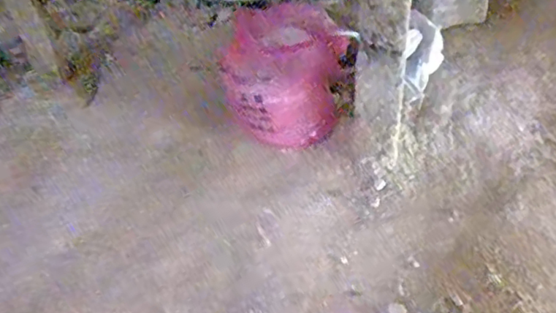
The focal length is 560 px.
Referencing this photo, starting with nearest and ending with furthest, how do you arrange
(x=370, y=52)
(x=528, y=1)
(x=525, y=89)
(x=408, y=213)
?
(x=370, y=52)
(x=408, y=213)
(x=525, y=89)
(x=528, y=1)

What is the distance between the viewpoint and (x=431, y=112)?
186.0 cm

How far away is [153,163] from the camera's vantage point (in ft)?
5.772

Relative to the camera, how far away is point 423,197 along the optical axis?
1697 mm

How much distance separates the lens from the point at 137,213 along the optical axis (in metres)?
1.674

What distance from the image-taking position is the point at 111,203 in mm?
1703

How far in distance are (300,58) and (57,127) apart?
711 mm

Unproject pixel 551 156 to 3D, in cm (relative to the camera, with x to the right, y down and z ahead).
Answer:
(86.7, 0.1, 171.2)

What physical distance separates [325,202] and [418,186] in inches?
11.54

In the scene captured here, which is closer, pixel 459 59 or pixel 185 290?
pixel 185 290

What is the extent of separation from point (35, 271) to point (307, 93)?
2.992 ft

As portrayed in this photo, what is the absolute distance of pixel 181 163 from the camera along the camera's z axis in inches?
69.14

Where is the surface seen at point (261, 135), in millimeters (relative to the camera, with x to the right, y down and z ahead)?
(-48, -68, 1775)

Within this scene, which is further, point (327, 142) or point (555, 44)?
point (555, 44)

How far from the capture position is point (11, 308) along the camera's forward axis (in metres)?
1.513

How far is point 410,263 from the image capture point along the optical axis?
155.4cm

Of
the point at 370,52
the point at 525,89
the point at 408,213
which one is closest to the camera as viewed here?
the point at 370,52

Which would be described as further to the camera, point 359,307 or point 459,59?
point 459,59

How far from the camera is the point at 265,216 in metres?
1.730

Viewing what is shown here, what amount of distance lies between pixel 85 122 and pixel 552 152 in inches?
55.84

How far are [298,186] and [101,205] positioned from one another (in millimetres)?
586

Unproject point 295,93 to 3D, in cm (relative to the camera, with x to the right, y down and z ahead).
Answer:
(5.7, -19.8, 172.9)

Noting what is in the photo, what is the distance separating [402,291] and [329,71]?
679 millimetres
